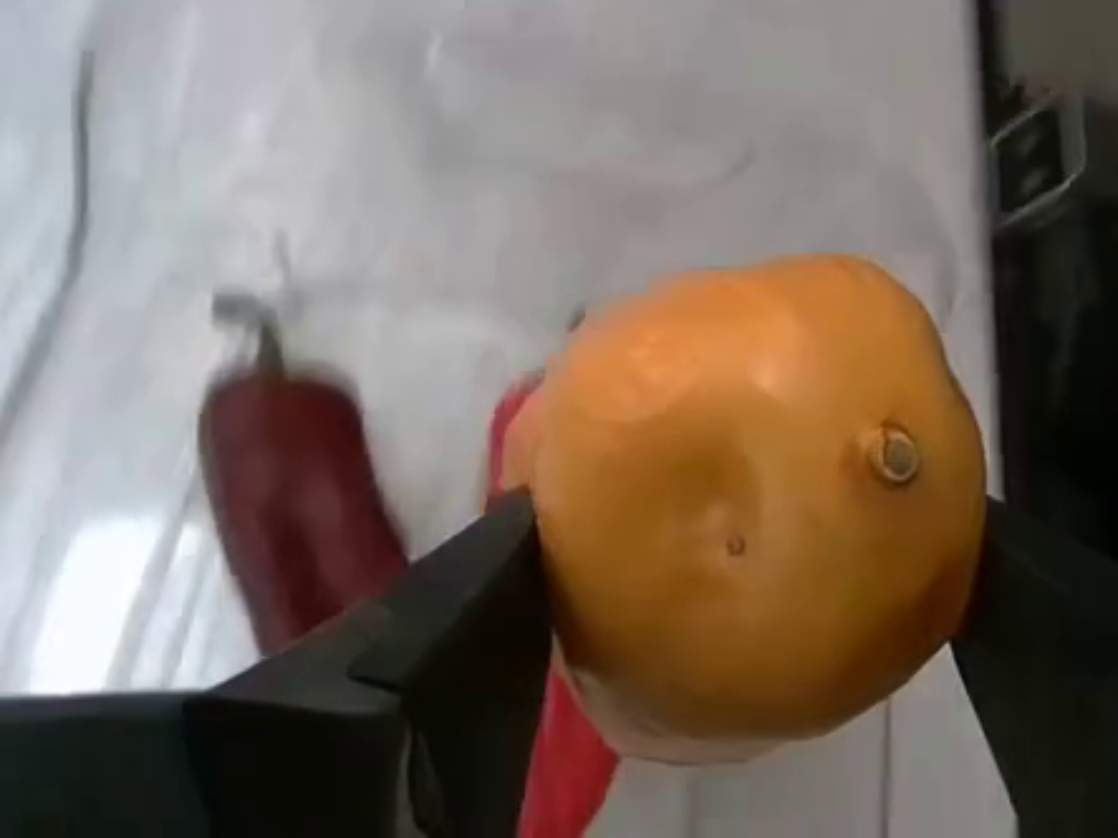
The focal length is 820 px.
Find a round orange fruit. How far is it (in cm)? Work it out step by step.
Location: (758, 511)
Opposite edges: (545, 562), (981, 444)
Span in the image = √((981 − 545)² + (562 − 444)²) = 452 px
Real span ≈ 4.9 cm
Distance = focal length × real span ÷ span in the image = 820 × 4.9 ÷ 452 = 8.9 cm
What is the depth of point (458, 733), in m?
0.068
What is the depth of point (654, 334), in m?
0.090
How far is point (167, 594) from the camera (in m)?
0.210
